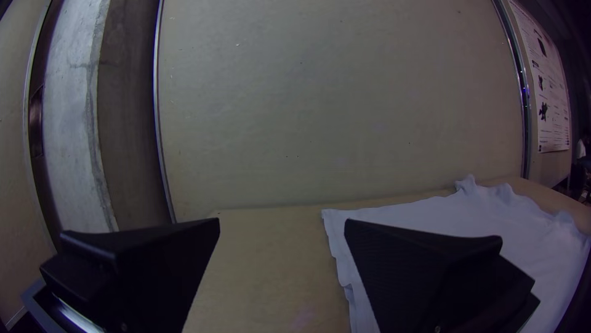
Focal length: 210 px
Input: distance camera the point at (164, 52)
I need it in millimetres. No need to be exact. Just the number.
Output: 529
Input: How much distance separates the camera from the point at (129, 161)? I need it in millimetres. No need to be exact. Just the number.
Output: 498
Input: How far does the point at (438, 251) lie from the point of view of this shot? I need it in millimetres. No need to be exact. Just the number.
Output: 43
